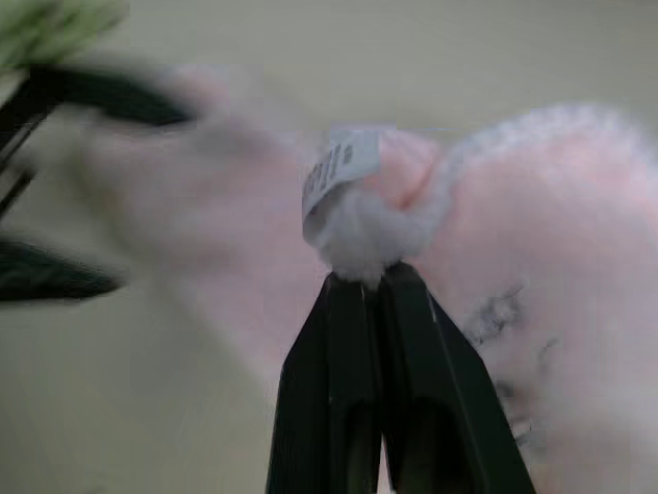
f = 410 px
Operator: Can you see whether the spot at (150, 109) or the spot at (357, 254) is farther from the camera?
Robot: spot at (150, 109)
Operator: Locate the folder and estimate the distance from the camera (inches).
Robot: not in frame
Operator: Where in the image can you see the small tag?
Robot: (332, 174)
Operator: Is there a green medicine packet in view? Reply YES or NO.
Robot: NO
